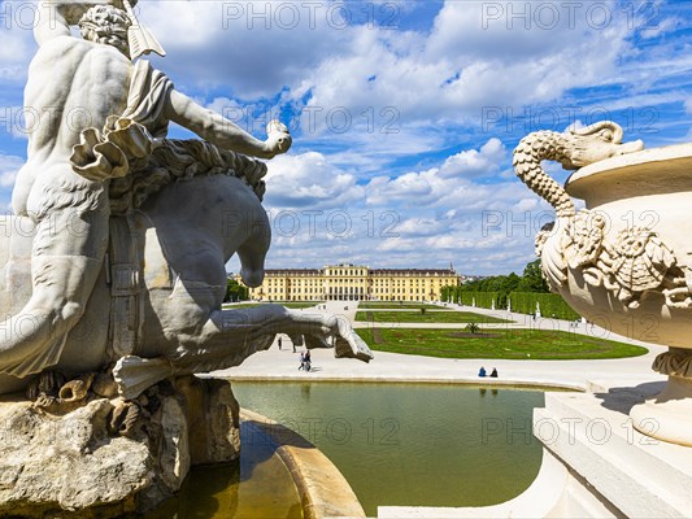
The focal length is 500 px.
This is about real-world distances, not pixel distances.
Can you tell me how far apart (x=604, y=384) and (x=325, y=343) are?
2.66m

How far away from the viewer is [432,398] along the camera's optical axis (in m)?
9.55

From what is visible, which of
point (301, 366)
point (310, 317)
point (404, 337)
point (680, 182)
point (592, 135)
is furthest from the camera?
point (404, 337)

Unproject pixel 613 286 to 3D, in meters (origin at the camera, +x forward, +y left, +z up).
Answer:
(2.57, -1.40, -0.14)

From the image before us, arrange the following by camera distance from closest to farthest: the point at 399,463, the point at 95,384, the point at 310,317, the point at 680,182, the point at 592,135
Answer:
the point at 680,182, the point at 592,135, the point at 95,384, the point at 310,317, the point at 399,463

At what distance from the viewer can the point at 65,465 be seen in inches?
135

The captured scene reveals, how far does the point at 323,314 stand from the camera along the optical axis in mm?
4626

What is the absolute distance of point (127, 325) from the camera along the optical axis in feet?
12.9

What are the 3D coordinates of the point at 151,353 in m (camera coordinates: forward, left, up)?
(4.10, 1.61, -0.78)

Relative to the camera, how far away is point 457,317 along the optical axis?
3975 centimetres

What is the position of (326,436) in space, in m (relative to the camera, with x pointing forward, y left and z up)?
(7.09, 0.28, -2.54)

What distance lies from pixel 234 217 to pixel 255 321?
37.8 inches

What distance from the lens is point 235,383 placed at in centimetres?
1113

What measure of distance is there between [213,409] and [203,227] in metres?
1.86

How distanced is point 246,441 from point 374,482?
1.50 metres

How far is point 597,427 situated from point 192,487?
3.40 m

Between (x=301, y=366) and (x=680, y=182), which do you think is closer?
(x=680, y=182)

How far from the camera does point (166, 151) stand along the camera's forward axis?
14.1ft

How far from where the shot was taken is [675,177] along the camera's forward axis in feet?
8.32

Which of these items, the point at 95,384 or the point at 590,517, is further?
the point at 95,384

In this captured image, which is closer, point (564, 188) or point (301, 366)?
point (564, 188)

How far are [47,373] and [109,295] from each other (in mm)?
733

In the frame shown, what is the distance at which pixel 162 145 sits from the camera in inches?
168
